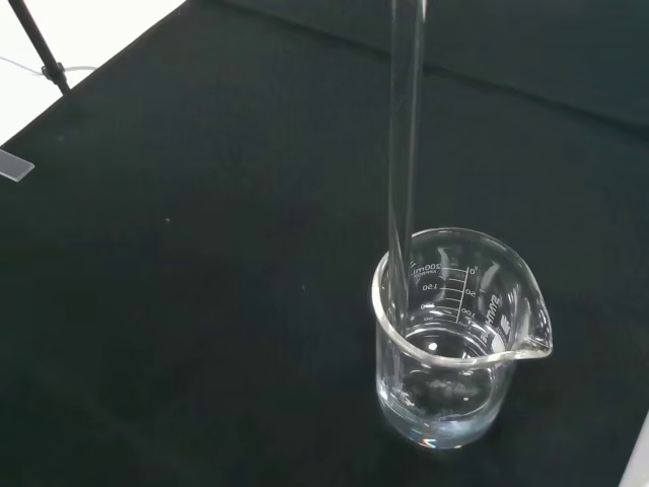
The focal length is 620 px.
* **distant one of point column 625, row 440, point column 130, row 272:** Point column 130, row 272
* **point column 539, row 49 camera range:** 507 millimetres
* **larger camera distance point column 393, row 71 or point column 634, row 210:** Point column 393, row 71
